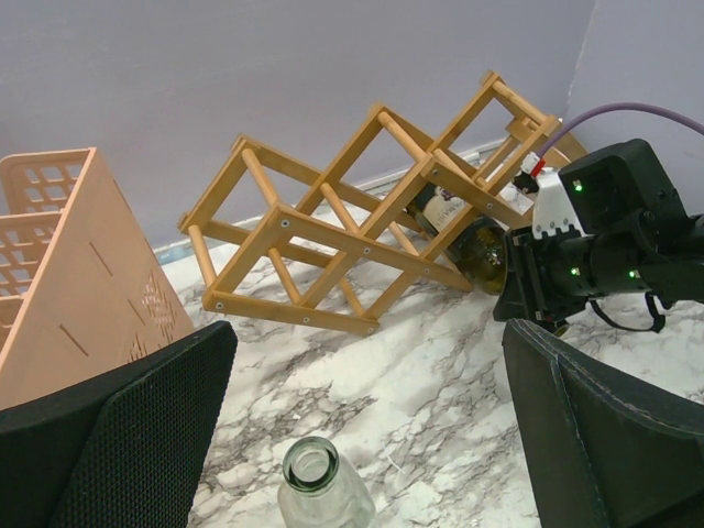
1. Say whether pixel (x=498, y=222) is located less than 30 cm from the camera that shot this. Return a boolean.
false
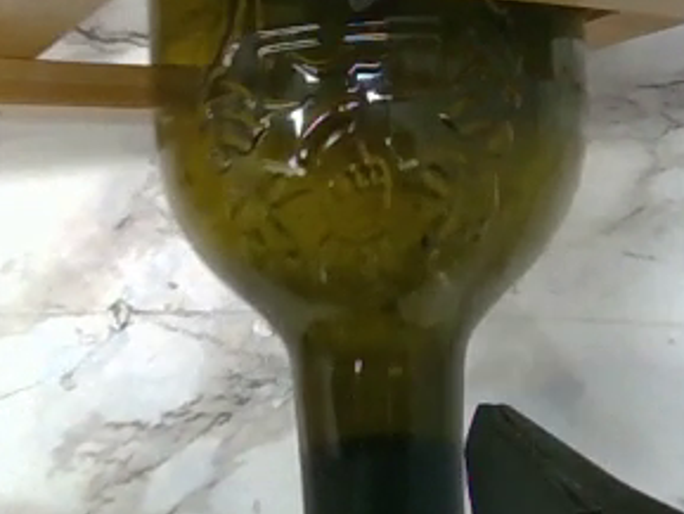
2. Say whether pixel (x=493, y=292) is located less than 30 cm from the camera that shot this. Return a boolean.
true
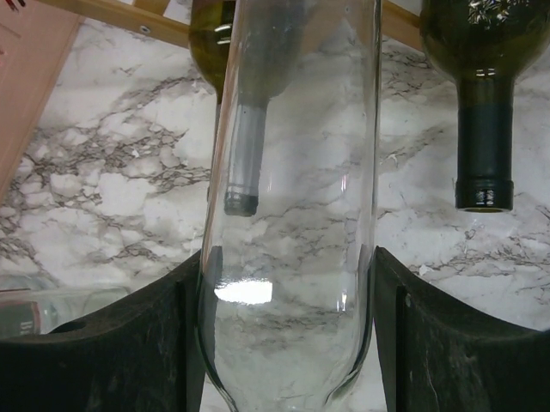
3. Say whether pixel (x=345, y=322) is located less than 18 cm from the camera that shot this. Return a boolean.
true
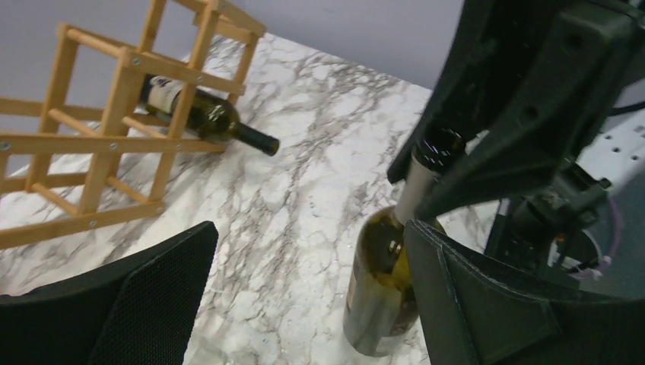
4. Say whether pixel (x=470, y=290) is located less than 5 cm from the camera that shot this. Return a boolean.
false
